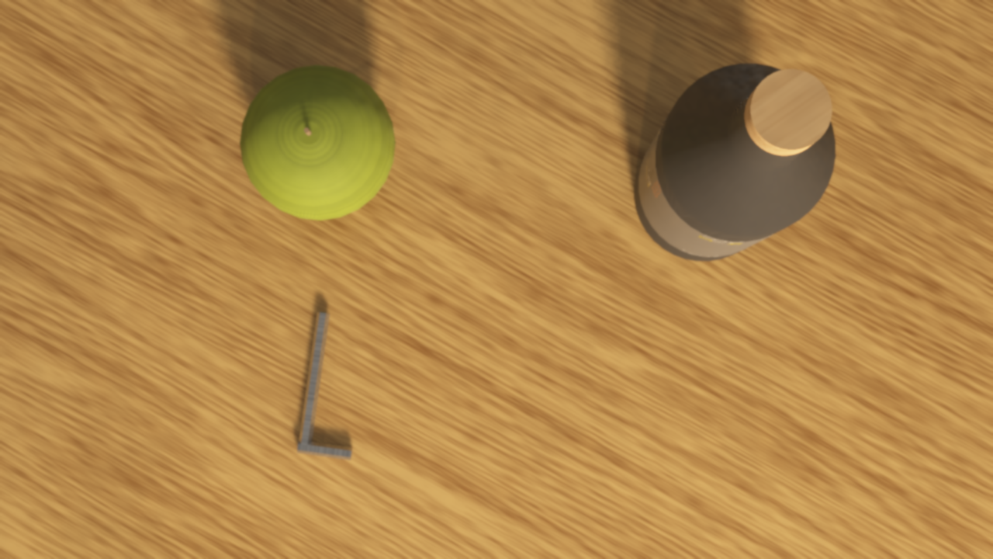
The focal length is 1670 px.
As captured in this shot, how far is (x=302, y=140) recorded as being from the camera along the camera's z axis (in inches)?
33.23

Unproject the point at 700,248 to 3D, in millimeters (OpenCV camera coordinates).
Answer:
(101, -16, 826)

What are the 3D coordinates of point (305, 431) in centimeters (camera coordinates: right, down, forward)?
(-10.4, 8.2, 90.6)

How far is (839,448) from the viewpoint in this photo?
0.907 meters

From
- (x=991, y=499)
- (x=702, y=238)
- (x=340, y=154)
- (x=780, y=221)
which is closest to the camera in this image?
(x=780, y=221)

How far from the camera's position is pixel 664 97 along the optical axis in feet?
3.011

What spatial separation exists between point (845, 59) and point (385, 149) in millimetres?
261

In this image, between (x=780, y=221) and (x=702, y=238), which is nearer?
(x=780, y=221)

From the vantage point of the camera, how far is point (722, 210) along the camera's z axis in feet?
2.338

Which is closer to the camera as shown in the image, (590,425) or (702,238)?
(702,238)

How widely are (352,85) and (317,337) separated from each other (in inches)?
5.58

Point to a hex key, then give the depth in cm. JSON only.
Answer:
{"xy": [313, 398], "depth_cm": 90.6}

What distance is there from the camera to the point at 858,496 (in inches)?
35.64

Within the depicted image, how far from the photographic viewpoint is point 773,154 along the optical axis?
637 mm

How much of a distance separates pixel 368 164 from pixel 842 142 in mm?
263

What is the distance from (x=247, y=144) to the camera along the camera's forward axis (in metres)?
0.861

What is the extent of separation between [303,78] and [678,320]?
0.241 m

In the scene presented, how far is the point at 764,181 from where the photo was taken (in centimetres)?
68.4
